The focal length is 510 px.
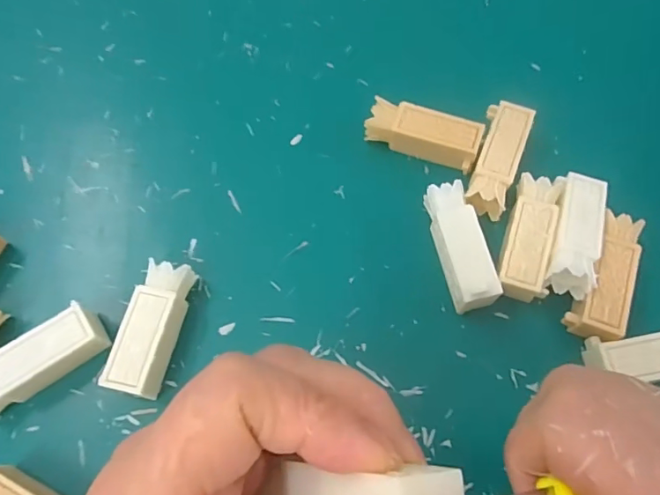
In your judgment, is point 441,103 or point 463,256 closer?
point 463,256

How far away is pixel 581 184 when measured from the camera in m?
0.248

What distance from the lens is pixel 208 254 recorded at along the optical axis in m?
0.266

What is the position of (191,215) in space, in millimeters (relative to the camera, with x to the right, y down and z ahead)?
(-74, -17, 276)

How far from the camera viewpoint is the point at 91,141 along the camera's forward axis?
0.967 ft

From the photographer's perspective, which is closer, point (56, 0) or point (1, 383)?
point (1, 383)

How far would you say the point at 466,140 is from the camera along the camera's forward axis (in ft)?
0.860

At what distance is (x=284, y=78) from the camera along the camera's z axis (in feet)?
1.006

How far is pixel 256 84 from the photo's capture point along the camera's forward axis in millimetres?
306

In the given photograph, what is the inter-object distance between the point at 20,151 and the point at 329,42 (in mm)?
189

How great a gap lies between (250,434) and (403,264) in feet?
0.546

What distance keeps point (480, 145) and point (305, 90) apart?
0.109 meters

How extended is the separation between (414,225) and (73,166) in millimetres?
191

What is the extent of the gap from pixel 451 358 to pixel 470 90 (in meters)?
0.159

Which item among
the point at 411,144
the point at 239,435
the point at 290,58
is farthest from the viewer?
the point at 290,58

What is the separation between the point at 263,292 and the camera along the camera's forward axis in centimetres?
25.8

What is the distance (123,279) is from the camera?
0.265 m

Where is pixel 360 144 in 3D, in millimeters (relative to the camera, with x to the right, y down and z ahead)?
(18, -58, 286)

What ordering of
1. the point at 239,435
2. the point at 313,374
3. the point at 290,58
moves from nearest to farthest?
the point at 239,435 → the point at 313,374 → the point at 290,58

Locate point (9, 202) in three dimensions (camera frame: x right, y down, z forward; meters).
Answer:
(-0.171, -0.024, 0.281)

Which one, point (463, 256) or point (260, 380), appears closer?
point (260, 380)

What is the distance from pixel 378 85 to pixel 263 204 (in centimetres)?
10.1

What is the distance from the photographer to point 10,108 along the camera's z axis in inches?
12.06
